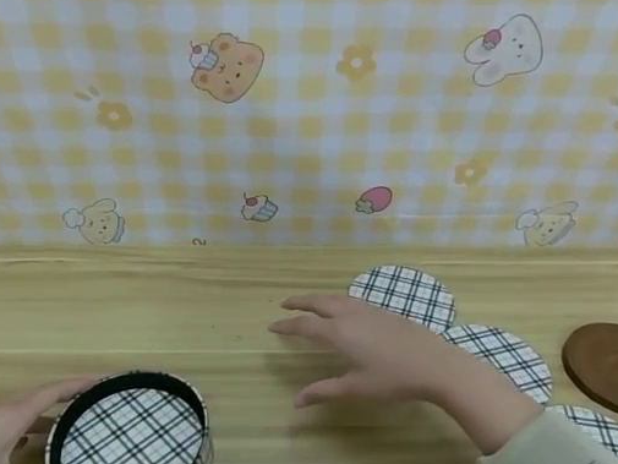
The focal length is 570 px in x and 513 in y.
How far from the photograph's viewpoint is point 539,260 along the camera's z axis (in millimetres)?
666

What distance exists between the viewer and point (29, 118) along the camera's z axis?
1.722ft

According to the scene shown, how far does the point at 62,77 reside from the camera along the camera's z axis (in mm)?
500

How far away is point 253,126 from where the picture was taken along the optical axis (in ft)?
1.77

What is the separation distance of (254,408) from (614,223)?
469 mm

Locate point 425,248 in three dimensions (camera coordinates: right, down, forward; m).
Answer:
(0.134, 0.022, 0.675)

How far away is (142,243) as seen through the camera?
642 millimetres

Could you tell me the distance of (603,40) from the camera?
524 millimetres

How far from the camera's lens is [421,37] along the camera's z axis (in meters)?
0.51

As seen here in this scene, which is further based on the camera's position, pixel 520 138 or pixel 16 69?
pixel 520 138

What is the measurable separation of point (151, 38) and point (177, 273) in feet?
0.88

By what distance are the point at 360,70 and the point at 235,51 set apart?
0.376 ft

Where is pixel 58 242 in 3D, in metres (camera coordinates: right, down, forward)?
(-0.285, 0.013, 0.627)

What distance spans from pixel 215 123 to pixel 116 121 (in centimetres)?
9.6

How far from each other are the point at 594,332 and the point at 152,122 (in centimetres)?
48.9

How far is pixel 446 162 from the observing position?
602mm

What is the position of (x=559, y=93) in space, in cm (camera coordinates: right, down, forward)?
(23.7, -14.7, 56.1)

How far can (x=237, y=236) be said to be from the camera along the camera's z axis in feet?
2.11

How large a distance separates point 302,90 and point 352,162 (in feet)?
0.34
